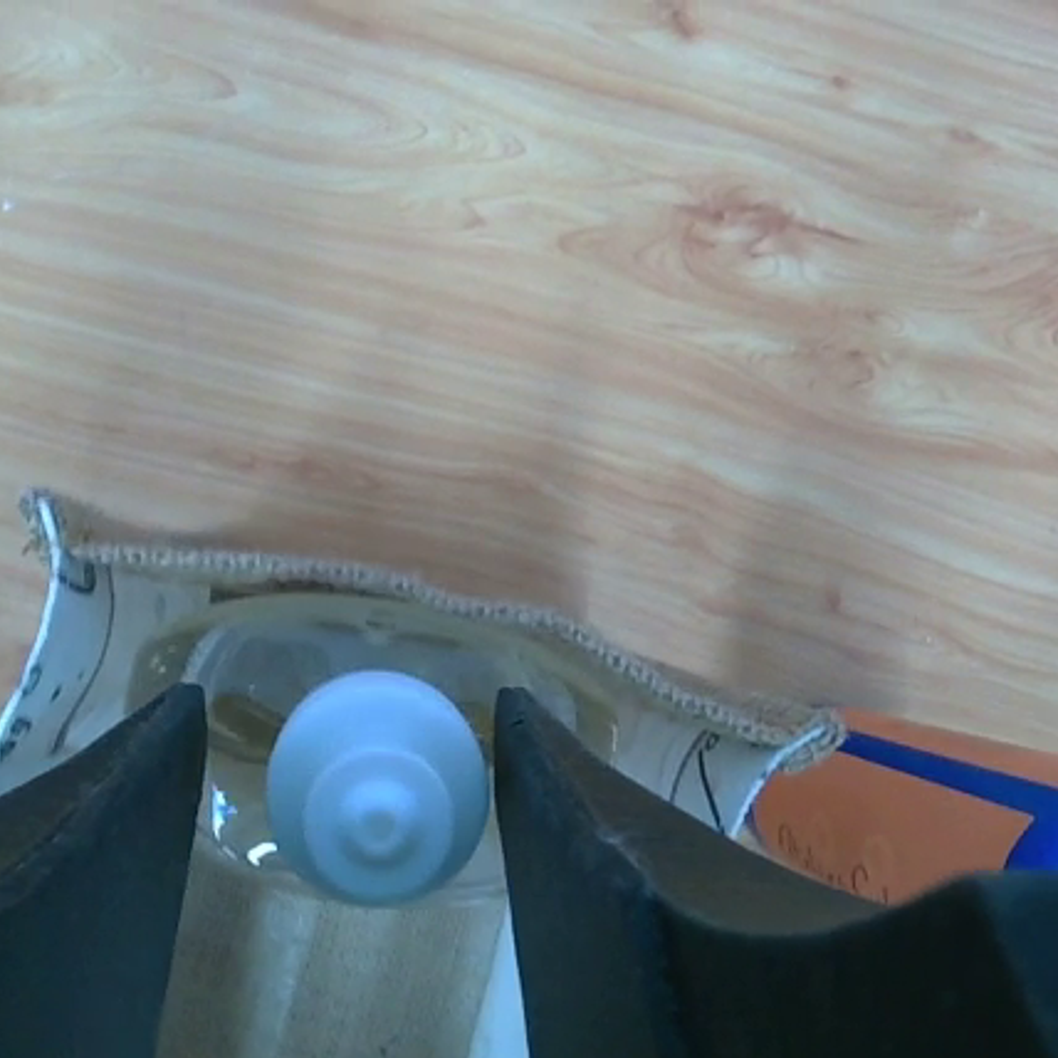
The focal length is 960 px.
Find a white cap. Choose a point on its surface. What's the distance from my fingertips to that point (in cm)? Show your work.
Where the fingertips would meet: pixel (346, 713), depth ≈ 14.9 cm
White cap: pixel (376, 779), depth ≈ 12.0 cm
Ahead = object depth - fingertip depth = 12.0 - 14.9 = -2.9 cm
Right of the fingertips ≈ 0.5 cm
Down from the fingertips ≈ 0.4 cm
Straight-line distance = √(ahead² + right² + down²) = √((-2.9)² + 0.5² + 0.4²) = 3.0 cm
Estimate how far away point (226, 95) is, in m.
0.30
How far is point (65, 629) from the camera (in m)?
0.15
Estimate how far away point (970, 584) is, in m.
0.31
